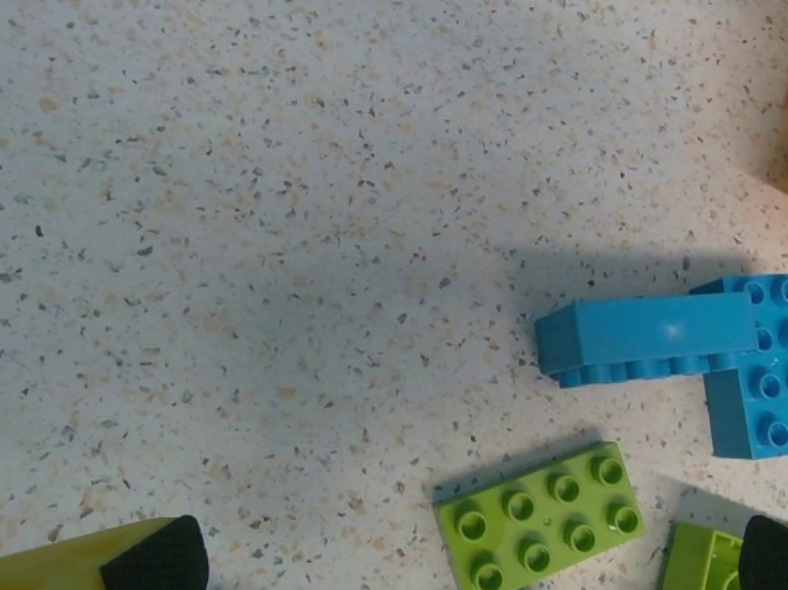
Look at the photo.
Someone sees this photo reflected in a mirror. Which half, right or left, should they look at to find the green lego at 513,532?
Left.
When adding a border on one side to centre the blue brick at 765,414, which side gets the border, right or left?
Right.
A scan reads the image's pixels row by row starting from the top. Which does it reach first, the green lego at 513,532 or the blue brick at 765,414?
The blue brick.
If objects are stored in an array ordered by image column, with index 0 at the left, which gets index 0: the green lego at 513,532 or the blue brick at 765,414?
The green lego.
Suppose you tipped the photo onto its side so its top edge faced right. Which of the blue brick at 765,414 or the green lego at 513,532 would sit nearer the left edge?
The green lego.
